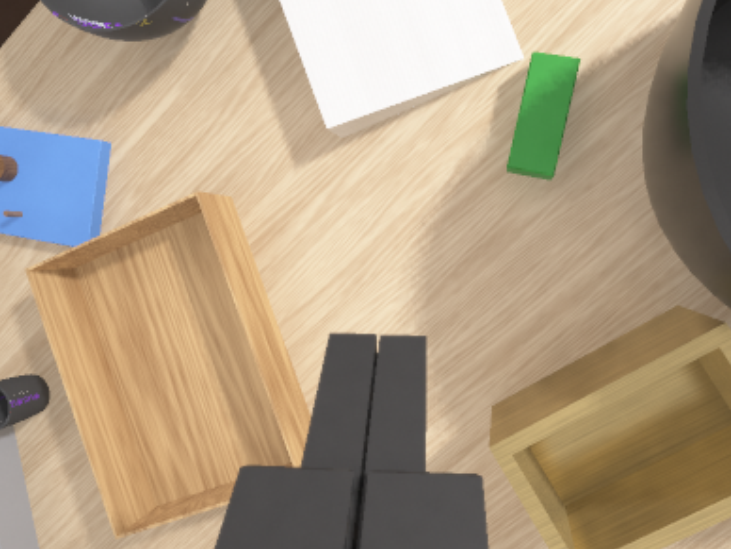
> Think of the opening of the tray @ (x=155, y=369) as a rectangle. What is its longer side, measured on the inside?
181 mm.
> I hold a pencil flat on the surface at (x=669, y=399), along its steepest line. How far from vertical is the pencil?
90°.
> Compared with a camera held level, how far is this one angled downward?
74°.
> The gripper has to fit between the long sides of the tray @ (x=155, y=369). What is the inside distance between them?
131 mm.
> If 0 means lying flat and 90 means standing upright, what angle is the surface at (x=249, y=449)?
0°.
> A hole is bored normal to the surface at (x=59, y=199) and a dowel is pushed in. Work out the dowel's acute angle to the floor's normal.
0°.
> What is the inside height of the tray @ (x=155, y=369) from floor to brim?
37 mm.
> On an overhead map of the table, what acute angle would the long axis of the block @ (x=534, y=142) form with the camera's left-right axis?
78°.
